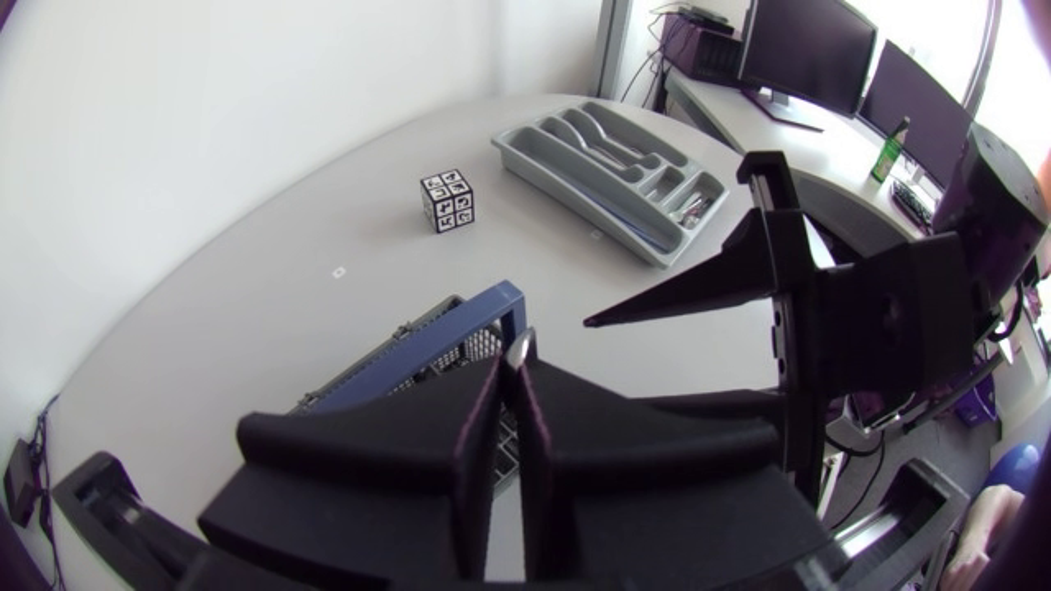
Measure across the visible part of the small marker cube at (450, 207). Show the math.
Physical size: about 8.5 cm
Edge pixels: (440, 172), (456, 227)
Size in the image = sqrt((456 - 440)^2 + (227 - 172)^2) = 57 px
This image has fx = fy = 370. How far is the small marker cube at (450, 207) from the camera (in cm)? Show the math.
Depth = focal length * physical size / size in the image = 370 * 8.5 / 57 = 55.2 cm
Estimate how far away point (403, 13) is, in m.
0.59
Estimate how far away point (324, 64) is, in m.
0.54
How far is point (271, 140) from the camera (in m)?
0.55
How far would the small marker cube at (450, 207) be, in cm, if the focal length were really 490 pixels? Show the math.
Depth = focal length * physical size / size in the image = 490 * 8.5 / 57 = 73.1 cm
